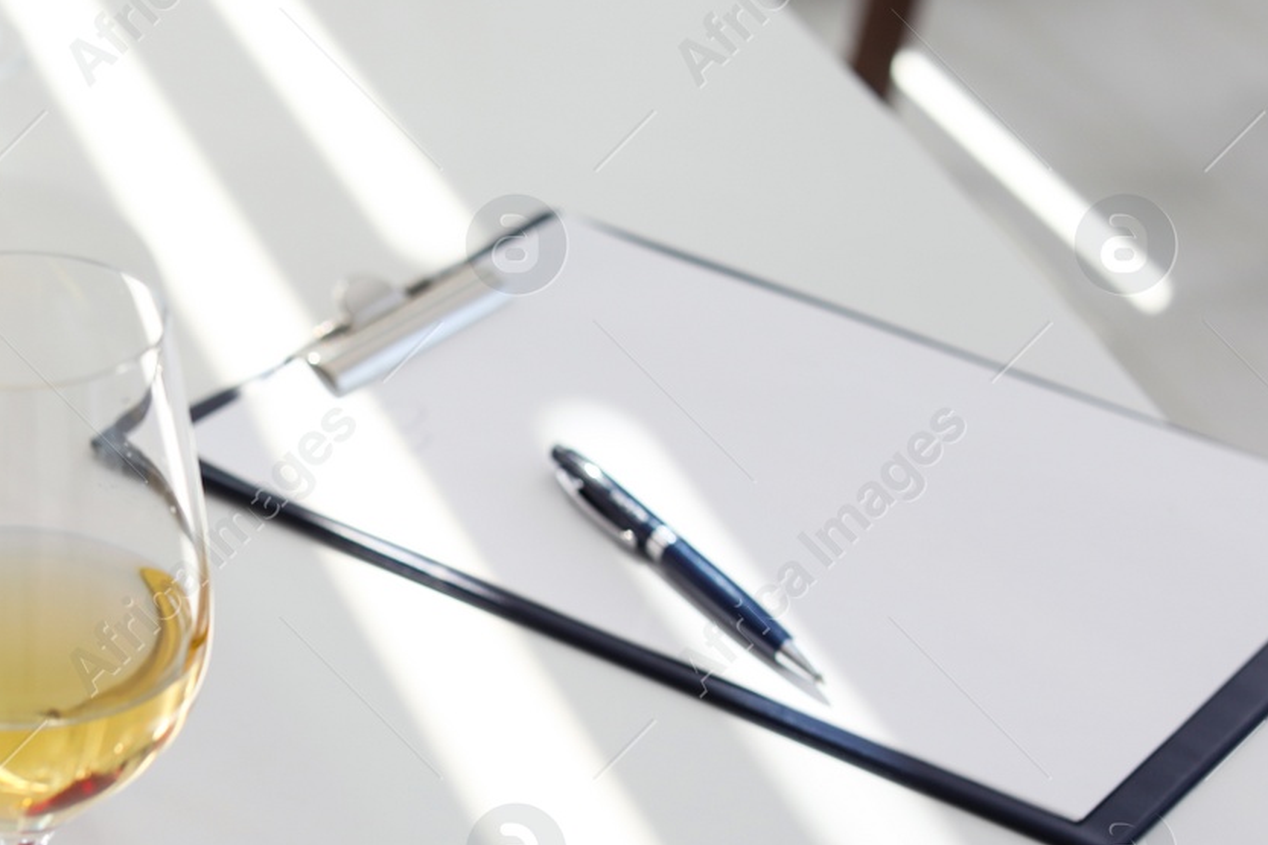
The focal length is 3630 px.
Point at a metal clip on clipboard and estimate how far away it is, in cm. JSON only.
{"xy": [416, 315], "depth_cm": 105.6}
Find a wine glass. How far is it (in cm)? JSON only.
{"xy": [19, 713], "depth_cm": 72.3}
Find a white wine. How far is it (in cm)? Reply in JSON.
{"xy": [17, 669], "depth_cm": 72.3}
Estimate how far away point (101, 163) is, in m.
1.158
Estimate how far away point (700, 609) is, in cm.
93.8
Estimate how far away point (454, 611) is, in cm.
94.3
